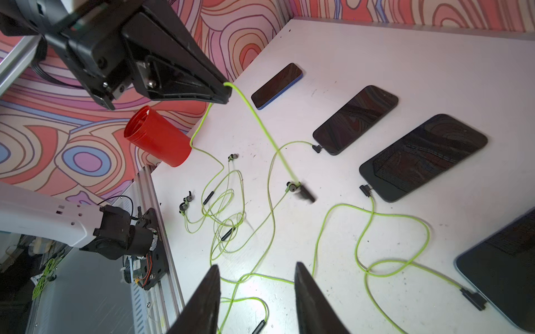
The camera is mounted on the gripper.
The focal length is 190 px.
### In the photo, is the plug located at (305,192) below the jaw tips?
No.

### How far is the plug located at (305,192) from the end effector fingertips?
27.3 cm.

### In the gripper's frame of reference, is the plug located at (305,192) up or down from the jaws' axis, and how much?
11.1 cm down.

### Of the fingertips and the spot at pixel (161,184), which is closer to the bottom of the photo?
The fingertips.

